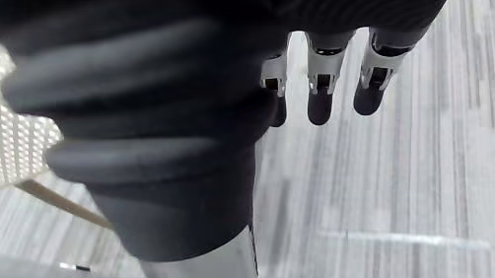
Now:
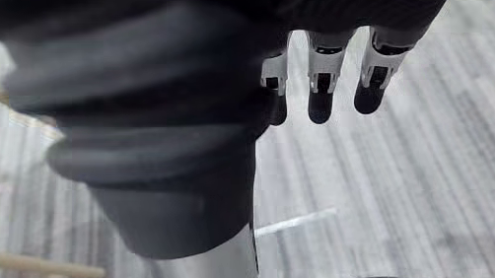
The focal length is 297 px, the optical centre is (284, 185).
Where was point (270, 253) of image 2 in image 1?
[401, 262]
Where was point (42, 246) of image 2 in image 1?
hidden
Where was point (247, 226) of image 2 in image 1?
on the gripper
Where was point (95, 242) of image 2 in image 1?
hidden
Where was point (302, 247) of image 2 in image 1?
[439, 269]
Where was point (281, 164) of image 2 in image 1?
[437, 177]
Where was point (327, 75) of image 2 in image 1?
on the gripper
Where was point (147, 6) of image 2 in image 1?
on the gripper
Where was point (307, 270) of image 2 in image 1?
out of view
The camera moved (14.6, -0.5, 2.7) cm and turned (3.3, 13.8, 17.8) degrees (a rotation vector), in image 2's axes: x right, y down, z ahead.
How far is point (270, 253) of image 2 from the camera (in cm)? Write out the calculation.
In image 1: (401, 262)
Lens distortion: small
Without the rotation = (401, 262) rotated by (-3.3, -13.8, -17.8) degrees = (345, 247)
Disparity in x = 345 - 270 = 75 px
Pixels from centre = 345 - 284 = 61 px
Depth = (focal length * move right - pixels from centre * move ahead) / disparity = (297 * 14.6 - 61 * 2.7) / 75 = (4336.2 - 164.7) / 75 = 4171.5 / 75 = 55.6 cm
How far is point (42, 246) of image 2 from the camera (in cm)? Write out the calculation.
In image 1: hidden, so can't triangulate
Depth: about 72.0 cm
